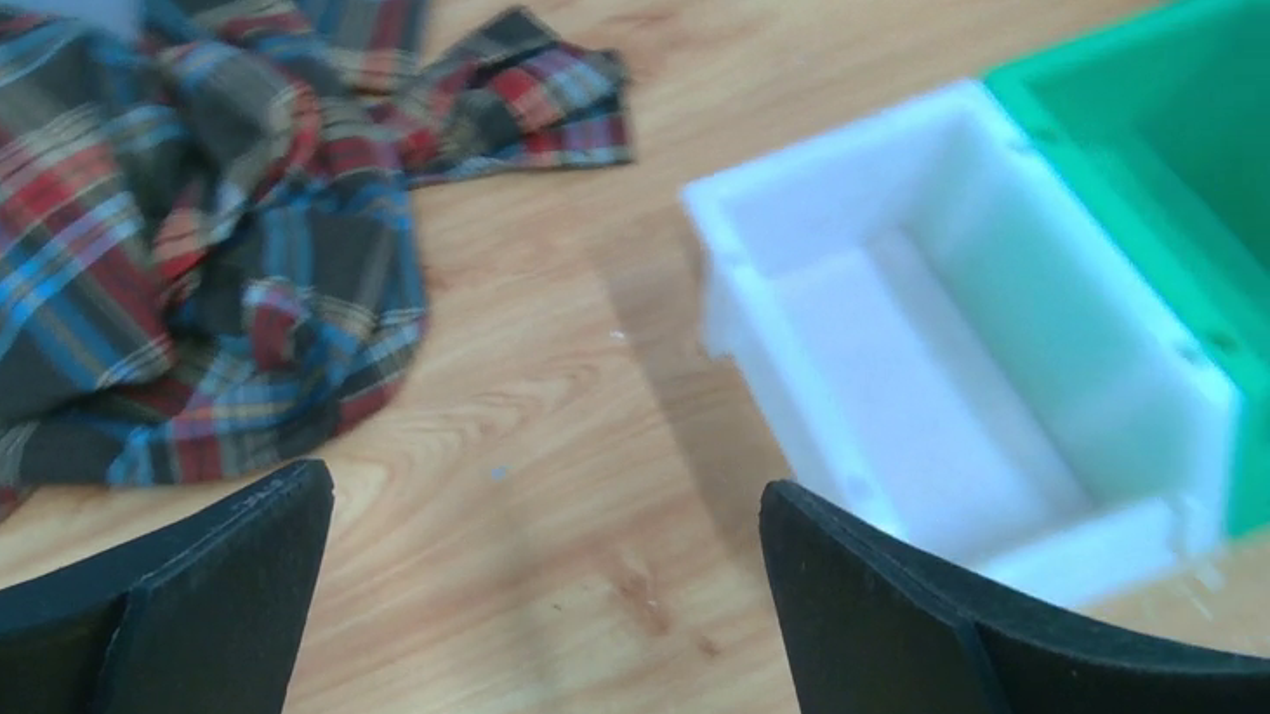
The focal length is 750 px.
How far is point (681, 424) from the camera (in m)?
0.323
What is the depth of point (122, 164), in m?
0.341
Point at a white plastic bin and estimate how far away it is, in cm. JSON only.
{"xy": [1001, 407], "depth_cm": 30.6}
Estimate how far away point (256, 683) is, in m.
0.117
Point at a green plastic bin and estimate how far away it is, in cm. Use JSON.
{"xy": [1138, 103], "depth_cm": 31.6}
